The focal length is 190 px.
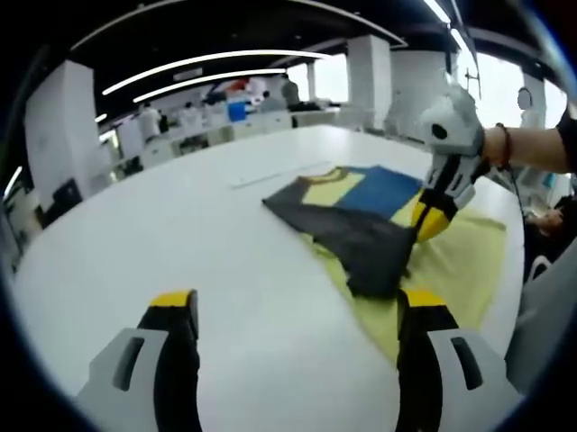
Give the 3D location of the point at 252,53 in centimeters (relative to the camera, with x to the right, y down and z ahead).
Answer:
(-113.1, -419.0, 369.9)

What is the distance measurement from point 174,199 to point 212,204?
0.14 m

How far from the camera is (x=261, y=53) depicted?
381.3 centimetres

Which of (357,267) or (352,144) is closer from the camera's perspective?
(357,267)

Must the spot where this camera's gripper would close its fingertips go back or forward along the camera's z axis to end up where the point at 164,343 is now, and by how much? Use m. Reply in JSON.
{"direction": "back", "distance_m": 0.075}

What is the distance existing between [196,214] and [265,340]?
0.28 m

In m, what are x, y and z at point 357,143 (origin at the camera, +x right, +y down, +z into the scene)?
(0.253, -0.278, 0.722)

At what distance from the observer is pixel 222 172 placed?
53.9 centimetres

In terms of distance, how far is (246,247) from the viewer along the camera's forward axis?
263 mm

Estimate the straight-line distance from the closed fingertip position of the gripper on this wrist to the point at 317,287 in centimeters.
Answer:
8.7

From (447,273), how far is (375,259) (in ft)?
0.36

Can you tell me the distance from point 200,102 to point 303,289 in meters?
6.91

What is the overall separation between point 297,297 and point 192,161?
74.3 centimetres

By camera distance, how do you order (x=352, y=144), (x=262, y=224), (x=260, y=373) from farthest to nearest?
(x=352, y=144), (x=262, y=224), (x=260, y=373)

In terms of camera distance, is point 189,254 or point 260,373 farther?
point 189,254

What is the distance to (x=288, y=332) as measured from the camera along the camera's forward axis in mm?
156

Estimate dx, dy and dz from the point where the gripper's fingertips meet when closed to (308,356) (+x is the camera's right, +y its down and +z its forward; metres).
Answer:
(0.014, 0.078, 0.009)

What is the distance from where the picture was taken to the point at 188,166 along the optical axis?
64.3 centimetres

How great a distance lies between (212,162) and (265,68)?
6829 mm

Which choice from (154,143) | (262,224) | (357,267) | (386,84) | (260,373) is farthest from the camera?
(386,84)

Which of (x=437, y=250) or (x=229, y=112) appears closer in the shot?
(x=437, y=250)

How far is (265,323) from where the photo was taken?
0.542 feet

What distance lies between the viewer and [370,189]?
372mm

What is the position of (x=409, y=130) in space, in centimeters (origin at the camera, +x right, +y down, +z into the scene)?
(266.5, -190.5, 360.9)

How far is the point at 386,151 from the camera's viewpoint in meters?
0.62

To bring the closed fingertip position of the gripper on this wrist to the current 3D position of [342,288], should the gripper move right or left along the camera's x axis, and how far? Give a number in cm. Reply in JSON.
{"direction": "right", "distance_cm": 5.3}

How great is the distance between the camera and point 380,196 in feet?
1.13
